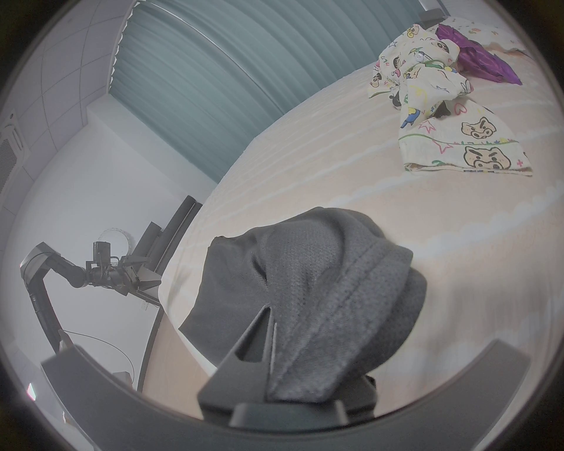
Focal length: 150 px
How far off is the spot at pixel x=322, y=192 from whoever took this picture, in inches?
About 7.8 inches
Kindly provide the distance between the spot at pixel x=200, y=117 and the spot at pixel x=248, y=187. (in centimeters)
About 182.6 centimeters
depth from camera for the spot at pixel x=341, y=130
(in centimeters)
About 26.6 centimeters
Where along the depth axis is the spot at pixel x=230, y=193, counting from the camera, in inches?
About 21.7 inches
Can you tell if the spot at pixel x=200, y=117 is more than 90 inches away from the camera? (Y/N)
N
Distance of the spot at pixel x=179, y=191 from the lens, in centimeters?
About 197.6 centimeters
